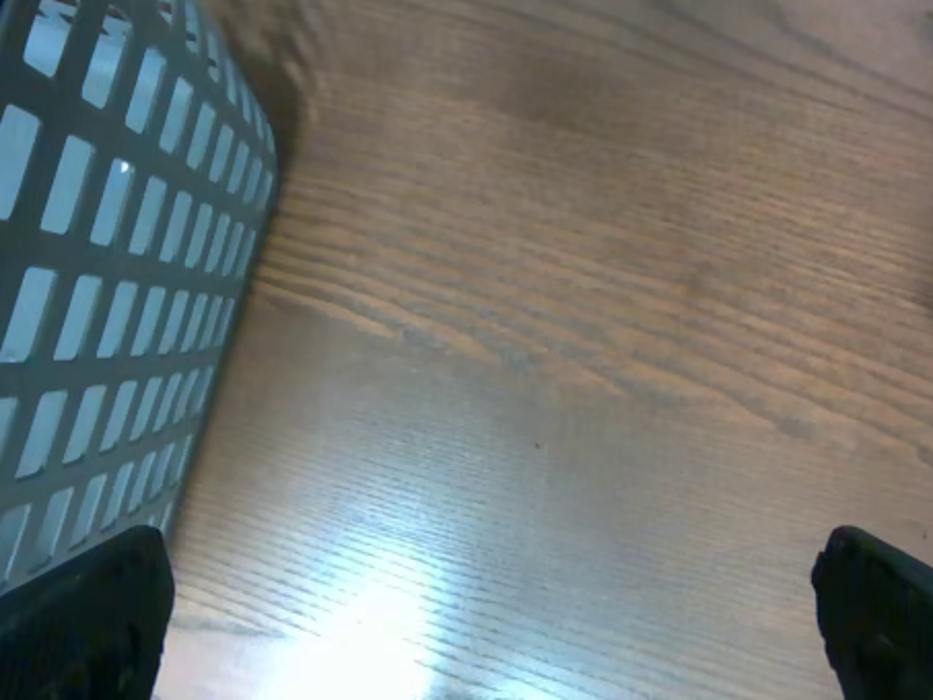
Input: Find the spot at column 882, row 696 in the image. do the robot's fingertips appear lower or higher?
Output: higher
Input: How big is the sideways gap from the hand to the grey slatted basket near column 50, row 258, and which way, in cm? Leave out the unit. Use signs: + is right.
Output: -12.0
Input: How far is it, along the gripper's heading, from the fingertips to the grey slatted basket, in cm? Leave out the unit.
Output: 10.2
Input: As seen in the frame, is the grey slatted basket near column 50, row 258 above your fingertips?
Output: yes
